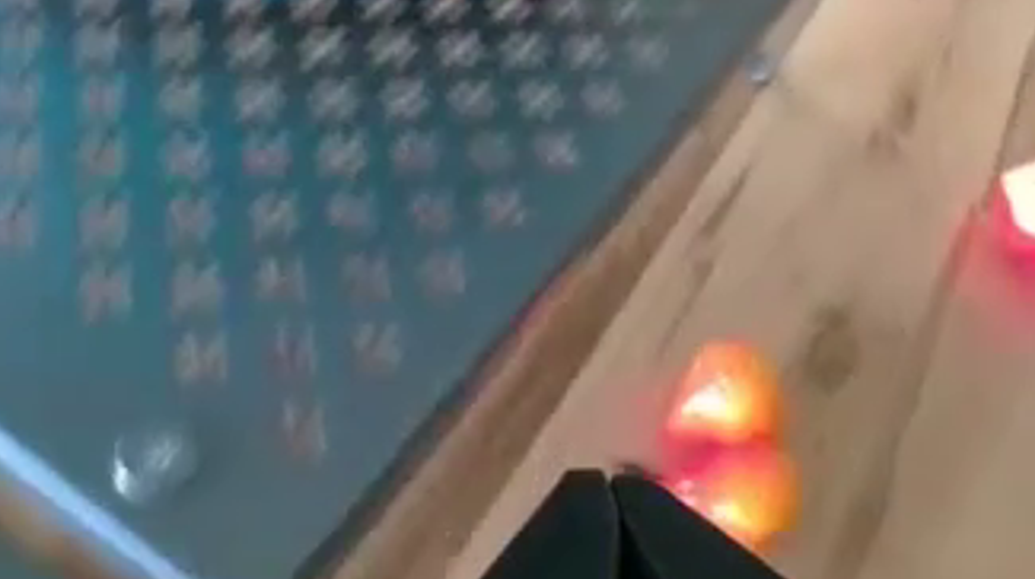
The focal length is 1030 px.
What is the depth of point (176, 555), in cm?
11.5
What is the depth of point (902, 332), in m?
0.345
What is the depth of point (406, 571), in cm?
26.2
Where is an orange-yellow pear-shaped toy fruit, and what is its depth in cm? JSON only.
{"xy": [727, 402], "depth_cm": 28.6}
